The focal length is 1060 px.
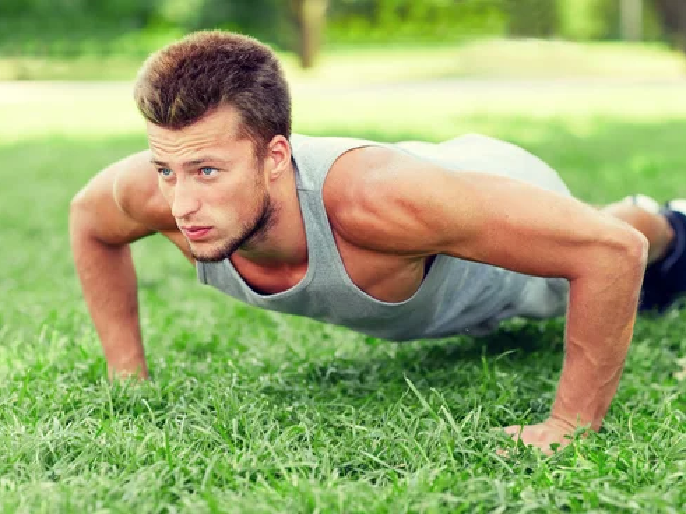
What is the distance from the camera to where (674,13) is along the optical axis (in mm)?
27061

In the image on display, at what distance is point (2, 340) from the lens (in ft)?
14.4

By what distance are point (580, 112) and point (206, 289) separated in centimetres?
994

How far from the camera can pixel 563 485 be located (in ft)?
8.75

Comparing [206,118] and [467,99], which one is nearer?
[206,118]

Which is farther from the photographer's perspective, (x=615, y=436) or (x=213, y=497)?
(x=615, y=436)

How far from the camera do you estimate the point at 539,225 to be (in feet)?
9.52

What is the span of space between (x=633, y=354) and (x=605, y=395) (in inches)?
38.2

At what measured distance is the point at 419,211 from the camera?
2913 mm

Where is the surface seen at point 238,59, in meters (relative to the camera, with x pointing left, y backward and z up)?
(0.30, -2.98, 0.56)

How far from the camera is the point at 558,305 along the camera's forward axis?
4.03m

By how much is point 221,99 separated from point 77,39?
31.6 meters

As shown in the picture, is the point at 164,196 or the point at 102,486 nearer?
the point at 102,486

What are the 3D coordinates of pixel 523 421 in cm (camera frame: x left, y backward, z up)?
(-55, -320, -50)

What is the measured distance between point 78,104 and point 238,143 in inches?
618

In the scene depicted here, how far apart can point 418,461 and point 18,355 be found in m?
1.88

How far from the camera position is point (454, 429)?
2976mm

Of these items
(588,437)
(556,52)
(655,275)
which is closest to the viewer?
(588,437)

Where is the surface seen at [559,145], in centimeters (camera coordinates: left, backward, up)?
(-219, -1065, 112)

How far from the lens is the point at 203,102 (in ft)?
9.49

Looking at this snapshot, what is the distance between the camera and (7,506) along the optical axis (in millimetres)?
2518

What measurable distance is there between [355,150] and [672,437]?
4.03 ft

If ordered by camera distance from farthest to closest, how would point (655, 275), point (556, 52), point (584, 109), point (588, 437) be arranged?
1. point (556, 52)
2. point (584, 109)
3. point (655, 275)
4. point (588, 437)
